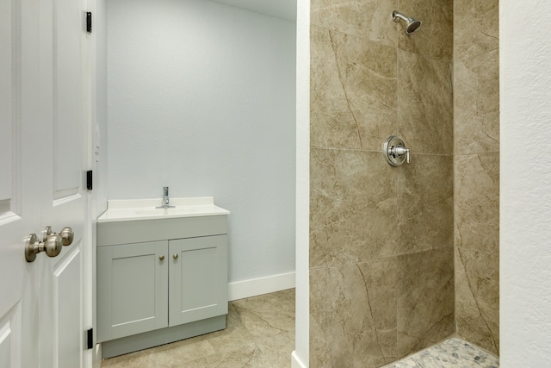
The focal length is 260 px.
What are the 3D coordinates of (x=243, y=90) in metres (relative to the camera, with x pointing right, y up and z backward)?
(-0.30, 0.88, -2.46)

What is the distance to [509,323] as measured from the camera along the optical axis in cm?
46

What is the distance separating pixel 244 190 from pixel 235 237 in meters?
0.45

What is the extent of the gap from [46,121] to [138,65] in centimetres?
163

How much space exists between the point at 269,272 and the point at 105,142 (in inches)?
71.0

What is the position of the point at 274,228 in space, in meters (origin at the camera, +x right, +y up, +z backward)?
(-0.01, -0.45, -2.62)

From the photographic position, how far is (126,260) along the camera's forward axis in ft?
5.36

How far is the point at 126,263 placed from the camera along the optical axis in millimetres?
1633

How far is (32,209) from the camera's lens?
2.03 feet

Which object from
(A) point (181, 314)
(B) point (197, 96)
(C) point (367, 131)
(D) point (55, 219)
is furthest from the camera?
(B) point (197, 96)

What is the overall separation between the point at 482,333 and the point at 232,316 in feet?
5.54

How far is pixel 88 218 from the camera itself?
4.26 feet

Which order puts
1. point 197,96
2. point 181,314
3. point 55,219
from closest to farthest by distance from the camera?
1. point 55,219
2. point 181,314
3. point 197,96

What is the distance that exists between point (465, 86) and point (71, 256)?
2250 millimetres

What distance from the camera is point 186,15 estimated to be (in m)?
2.23

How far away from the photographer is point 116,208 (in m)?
2.01

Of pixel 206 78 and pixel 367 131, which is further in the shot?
pixel 206 78

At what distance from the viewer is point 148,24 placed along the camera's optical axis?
6.91ft

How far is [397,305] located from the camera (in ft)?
4.79

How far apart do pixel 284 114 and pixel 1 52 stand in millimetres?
2281

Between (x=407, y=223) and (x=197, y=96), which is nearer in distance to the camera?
(x=407, y=223)

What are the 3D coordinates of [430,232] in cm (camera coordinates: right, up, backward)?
(95, -29, -159)

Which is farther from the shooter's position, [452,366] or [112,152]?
[112,152]
